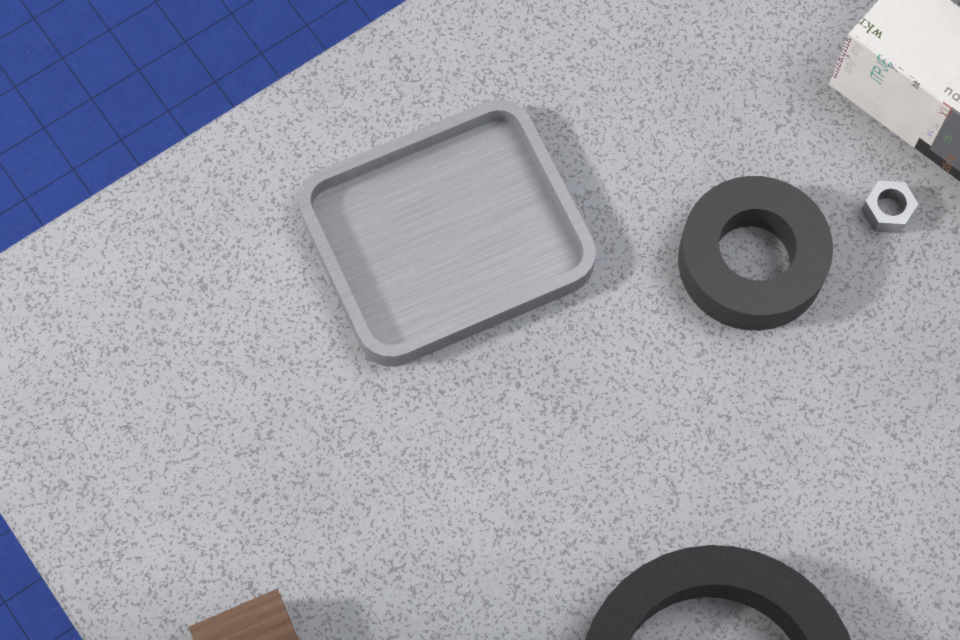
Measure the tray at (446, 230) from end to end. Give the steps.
Real span ~ 10.6 cm
Edges: (330, 281), (562, 181)
Span in the image = sqrt((562 - 330)**2 + (281 - 181)**2) = 253 px
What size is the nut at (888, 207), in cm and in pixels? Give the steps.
Real span ~ 2.4 cm
Edges: (874, 230), (904, 183)
Span in the image = sqrt((904 - 874)**2 + (230 - 183)**2) = 56 px
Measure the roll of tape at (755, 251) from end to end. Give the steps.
Real span ~ 6.5 cm
Edges: (730, 326), (779, 180)
Span in the image = sqrt((779 - 730)**2 + (326 - 180)**2) = 154 px
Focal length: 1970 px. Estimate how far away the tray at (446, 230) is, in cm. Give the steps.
Distance = focal length * real span / span in the image = 1970 * 10.6 / 253 = 82.5 cm
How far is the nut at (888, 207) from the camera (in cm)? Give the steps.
Distance = focal length * real span / span in the image = 1970 * 2.4 / 56 = 84.4 cm
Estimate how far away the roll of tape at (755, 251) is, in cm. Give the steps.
Distance = focal length * real span / span in the image = 1970 * 6.5 / 154 = 83.1 cm
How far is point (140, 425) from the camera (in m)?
0.804
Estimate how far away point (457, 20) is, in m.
0.869
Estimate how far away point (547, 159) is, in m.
0.832
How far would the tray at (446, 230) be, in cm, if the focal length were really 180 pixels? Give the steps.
Distance = focal length * real span / span in the image = 180 * 10.6 / 253 = 7.5 cm
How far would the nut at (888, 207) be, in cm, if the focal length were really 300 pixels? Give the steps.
Distance = focal length * real span / span in the image = 300 * 2.4 / 56 = 12.9 cm
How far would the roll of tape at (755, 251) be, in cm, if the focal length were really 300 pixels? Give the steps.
Distance = focal length * real span / span in the image = 300 * 6.5 / 154 = 12.7 cm
